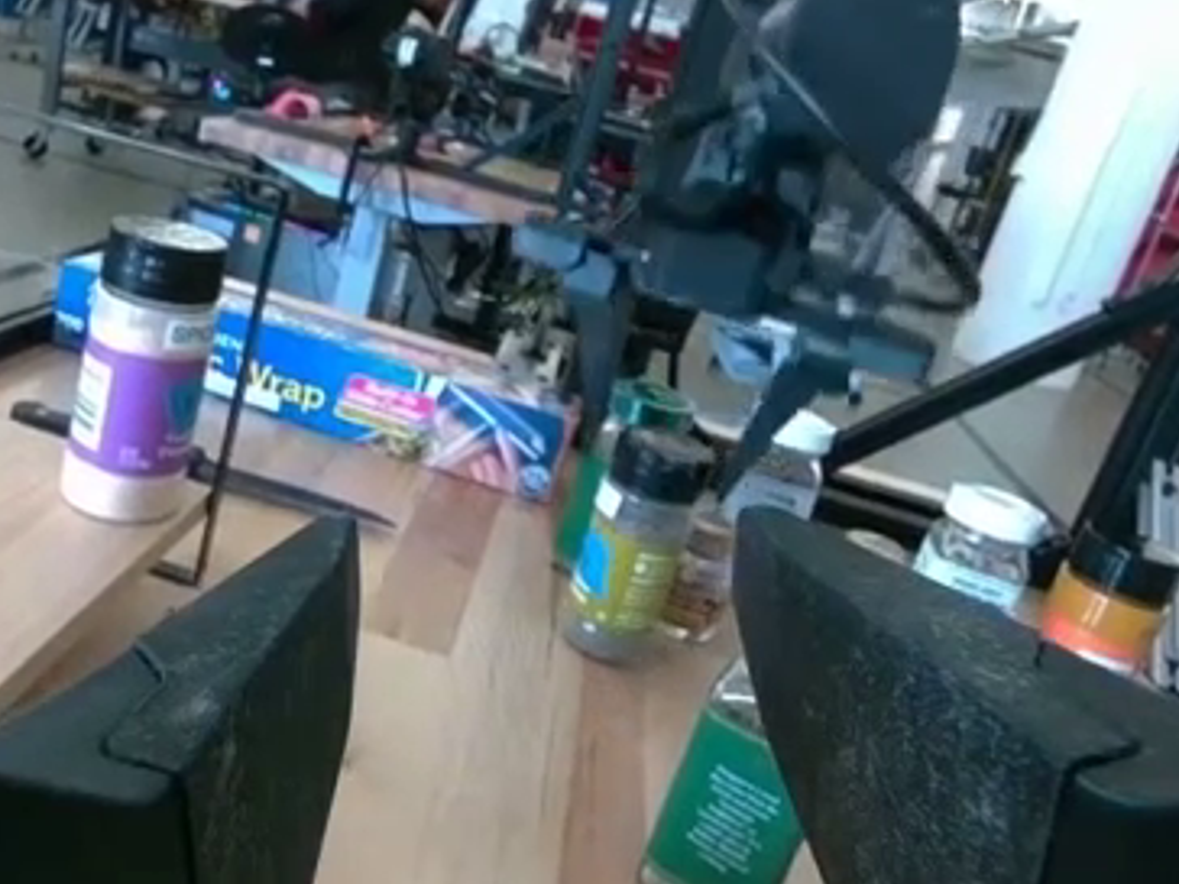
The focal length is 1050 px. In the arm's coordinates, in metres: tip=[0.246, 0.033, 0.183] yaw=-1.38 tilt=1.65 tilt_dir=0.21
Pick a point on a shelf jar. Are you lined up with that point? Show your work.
Shelf jar: at (147, 367)
Spot straight below the gripper: below the image
Offset right in the image ≈ -0.102 m
Offset up in the image ≈ 0.271 m
Image right, in the arm's axes = (cos(yaw), sin(yaw)) = (cos(-1.38), sin(-1.38)) = (0.190, -0.982)
Image up, in the arm's axes = (-sin(yaw), cos(yaw)) = (0.982, 0.190)
Move = offset right × image right + offset up × image up = -0.102 × (0.190, -0.982) + 0.271 × (0.982, 0.190) = (0.247, 0.152) m
Goal = tip + move = (0.246, 0.033) + (0.247, 0.152) = (0.493, 0.185) m
Length of the move = √(0.247² + 0.152²) = 0.290 m
Lined up (within 0.02 m)? 0.290 ≥ 0.02, so no
